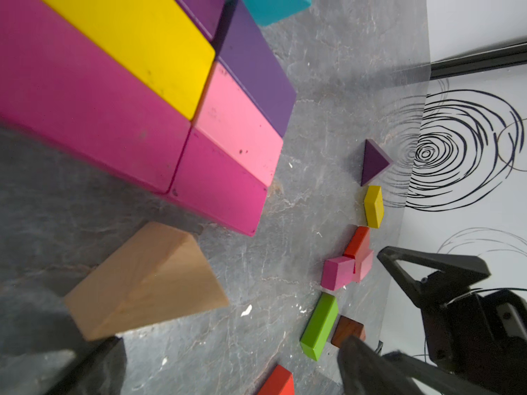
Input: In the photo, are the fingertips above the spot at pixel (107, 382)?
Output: yes
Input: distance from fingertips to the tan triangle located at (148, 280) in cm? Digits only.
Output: 4.6
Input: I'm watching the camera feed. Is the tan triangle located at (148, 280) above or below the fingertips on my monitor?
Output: above
